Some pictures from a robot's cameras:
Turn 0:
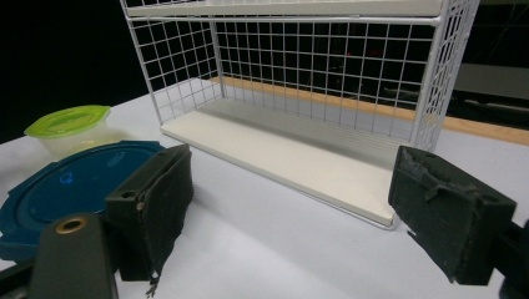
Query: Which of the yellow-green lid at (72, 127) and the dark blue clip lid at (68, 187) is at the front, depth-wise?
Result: dark blue clip lid
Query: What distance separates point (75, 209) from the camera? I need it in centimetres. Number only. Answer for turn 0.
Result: 23
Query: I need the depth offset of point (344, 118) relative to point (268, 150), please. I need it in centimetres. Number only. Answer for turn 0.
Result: 9
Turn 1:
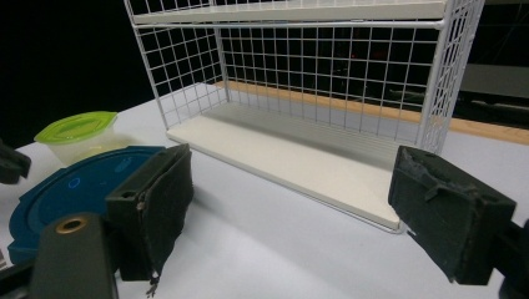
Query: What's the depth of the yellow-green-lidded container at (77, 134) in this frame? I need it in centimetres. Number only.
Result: 42
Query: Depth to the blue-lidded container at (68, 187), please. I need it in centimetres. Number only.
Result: 26
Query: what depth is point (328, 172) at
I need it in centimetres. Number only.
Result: 33
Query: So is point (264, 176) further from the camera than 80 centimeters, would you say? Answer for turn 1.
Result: No
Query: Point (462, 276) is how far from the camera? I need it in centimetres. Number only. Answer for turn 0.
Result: 7
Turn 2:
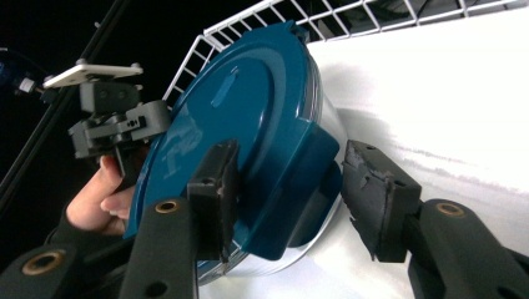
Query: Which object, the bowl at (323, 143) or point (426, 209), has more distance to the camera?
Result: bowl at (323, 143)
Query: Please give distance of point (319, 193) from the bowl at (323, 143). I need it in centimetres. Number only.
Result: 2
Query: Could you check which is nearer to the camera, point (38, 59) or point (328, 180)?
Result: point (328, 180)
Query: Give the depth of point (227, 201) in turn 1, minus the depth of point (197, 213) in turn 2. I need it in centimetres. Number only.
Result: 25
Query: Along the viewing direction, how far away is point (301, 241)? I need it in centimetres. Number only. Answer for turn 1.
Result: 26
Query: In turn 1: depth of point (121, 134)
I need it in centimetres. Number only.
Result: 51
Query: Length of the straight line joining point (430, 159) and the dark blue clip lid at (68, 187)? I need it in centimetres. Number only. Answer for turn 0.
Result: 29
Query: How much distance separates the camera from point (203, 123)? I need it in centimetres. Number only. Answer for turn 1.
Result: 49
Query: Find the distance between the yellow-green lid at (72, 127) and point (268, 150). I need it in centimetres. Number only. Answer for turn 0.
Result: 28
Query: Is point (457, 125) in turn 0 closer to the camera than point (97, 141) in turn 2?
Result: No
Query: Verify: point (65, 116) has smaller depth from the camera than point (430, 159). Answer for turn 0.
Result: No
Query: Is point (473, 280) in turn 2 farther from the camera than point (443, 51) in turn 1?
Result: No
